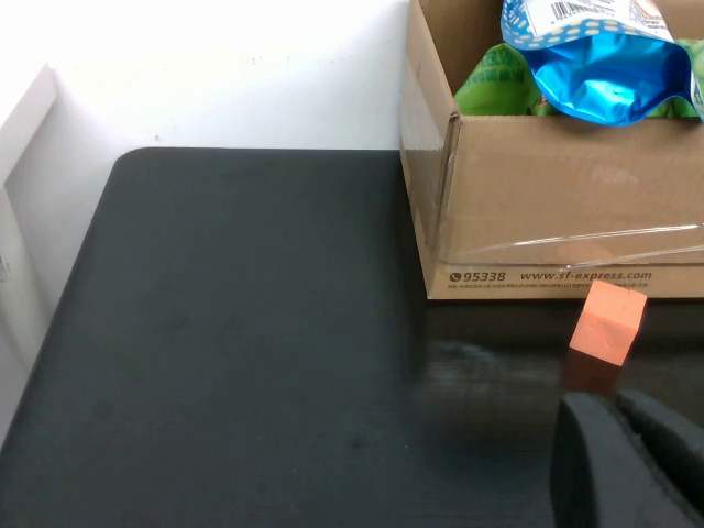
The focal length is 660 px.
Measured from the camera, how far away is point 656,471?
0.085 m

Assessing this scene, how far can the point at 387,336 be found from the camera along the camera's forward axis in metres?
0.474

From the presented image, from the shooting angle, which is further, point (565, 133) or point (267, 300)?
point (267, 300)

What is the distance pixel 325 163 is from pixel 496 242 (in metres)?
0.248

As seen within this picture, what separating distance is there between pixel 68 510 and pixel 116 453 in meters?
0.040

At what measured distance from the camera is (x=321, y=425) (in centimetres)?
41.4

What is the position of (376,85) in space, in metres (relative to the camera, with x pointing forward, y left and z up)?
(0.635, -0.027, 0.179)

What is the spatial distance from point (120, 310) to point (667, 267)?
398 millimetres

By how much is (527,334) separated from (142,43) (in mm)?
420

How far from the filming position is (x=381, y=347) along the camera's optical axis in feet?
1.531

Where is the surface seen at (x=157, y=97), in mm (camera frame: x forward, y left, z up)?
(634, 180, 167)

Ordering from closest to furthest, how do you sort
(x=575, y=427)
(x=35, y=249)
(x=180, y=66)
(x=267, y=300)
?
(x=575, y=427), (x=267, y=300), (x=180, y=66), (x=35, y=249)

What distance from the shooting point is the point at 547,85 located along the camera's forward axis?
1.244 feet

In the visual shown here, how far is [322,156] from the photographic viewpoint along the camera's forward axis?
2.180 feet

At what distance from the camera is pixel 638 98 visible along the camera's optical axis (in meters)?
0.385

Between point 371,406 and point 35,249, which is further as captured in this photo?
point 35,249

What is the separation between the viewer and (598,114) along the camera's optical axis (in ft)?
1.262

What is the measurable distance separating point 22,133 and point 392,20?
33.1cm

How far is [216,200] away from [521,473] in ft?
1.165

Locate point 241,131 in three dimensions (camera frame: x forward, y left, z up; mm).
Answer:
(661, 106, 141)

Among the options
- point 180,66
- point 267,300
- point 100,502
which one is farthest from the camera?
point 180,66

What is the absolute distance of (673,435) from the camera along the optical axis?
94mm

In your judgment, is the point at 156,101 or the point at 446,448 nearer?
the point at 446,448
